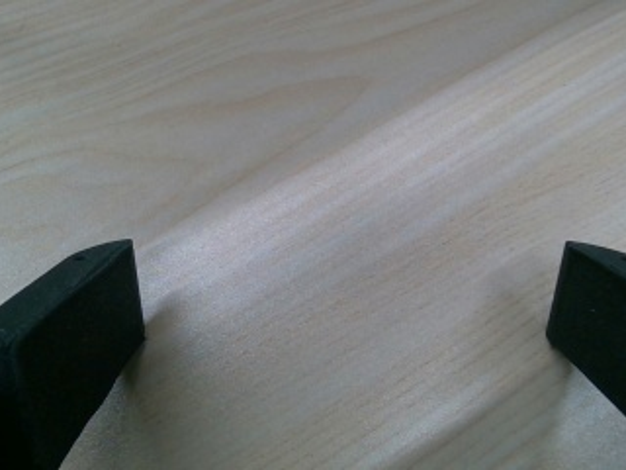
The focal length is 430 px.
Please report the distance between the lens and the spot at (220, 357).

About 5.2 in

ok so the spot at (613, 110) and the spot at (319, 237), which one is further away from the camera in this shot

The spot at (613, 110)

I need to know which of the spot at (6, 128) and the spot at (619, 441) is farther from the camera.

The spot at (6, 128)

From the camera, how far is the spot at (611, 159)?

About 6.6 in

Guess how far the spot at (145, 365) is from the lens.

About 5.1 in

